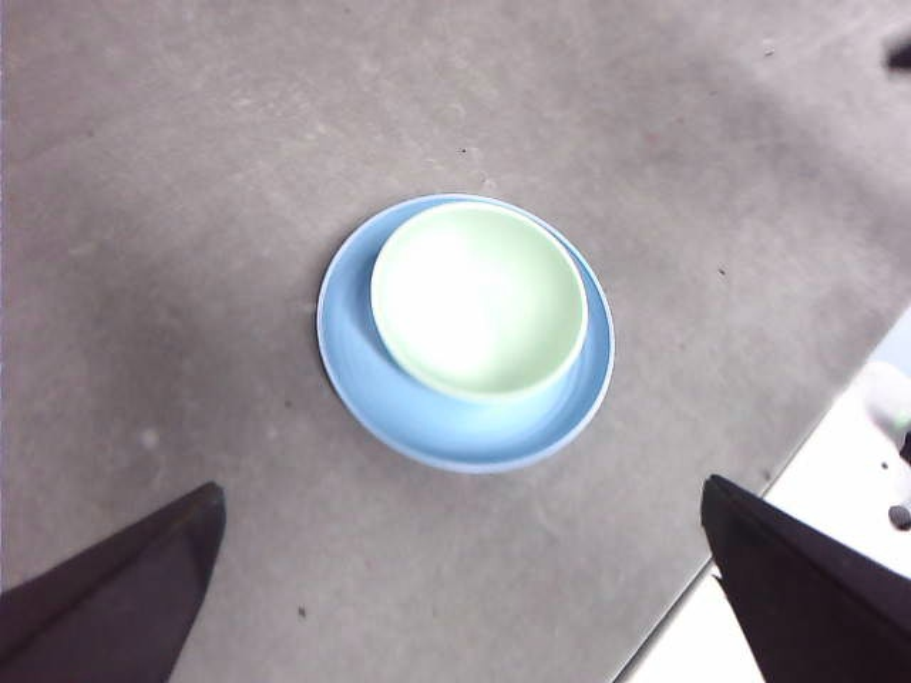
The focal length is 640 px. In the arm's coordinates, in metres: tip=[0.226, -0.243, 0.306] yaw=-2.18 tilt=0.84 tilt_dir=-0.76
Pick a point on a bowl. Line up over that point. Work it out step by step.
Bowl: pixel (478, 305)
Spot straight below the gripper: (389, 615)
Gap right in the picture ≈ 0.053 m
Gap up in the picture ≈ 0.203 m
Picture right, in the arm's axes = (cos(yaw), sin(yaw)) = (cos(-2.18), sin(-2.18)) = (-0.572, -0.820)
Picture up, in the arm's axes = (-sin(yaw), cos(yaw)) = (0.820, -0.572)
Move = gap right · picture right + gap up · picture up = 0.053 · (-0.572, -0.820) + 0.203 · (0.820, -0.572) = (0.136, -0.160) m
New position = tip + move = (0.226, -0.243) + (0.136, -0.160) = (0.362, -0.403) m
Length of the move = √(0.136² + (-0.160)²) = 0.210 m
Lined up before moving (within 0.02 m)? 0.210 ≥ 0.02, so no
